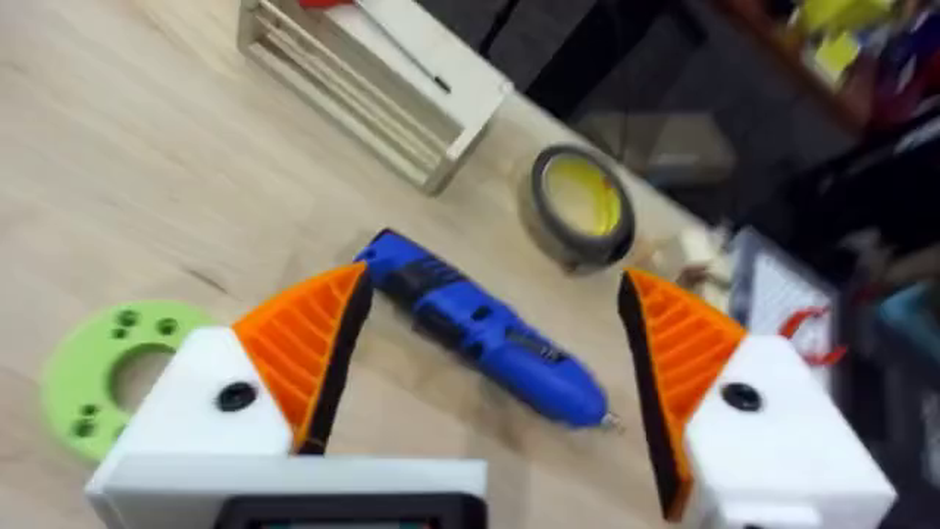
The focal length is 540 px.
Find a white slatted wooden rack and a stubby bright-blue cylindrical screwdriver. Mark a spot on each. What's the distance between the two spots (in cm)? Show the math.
White slatted wooden rack: at (367, 74), depth ~ 40.2 cm
Stubby bright-blue cylindrical screwdriver: at (485, 332), depth ~ 35.5 cm
Difference across the image ~ 20.6 cm
Depth difference = 40.2 - 35.5 = 4.7 cm
Total distance = sqrt(difference across the image**2 + depth difference**2) = sqrt(20.6**2 + 4.7**2) = 21.1 cm
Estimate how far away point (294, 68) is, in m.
0.41
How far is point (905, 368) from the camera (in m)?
0.51
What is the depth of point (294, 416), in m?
0.15
